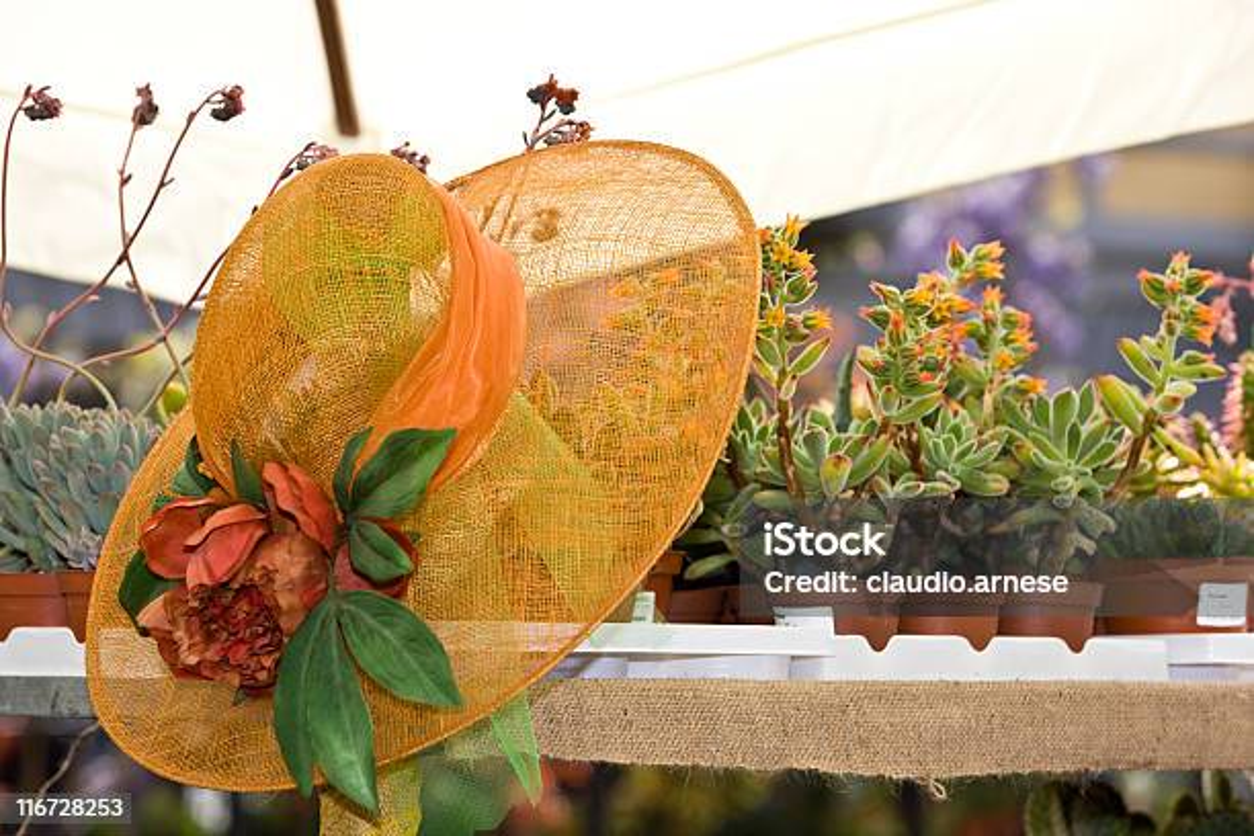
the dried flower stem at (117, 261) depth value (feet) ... 5.7
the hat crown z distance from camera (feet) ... 4.4
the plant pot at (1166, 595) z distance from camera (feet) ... 5.4
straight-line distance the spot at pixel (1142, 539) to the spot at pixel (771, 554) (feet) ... 0.8
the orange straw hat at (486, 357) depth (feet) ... 4.3
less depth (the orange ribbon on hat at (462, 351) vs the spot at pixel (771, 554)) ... orange ribbon on hat at (462, 351)
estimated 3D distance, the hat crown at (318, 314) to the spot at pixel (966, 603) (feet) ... 1.6
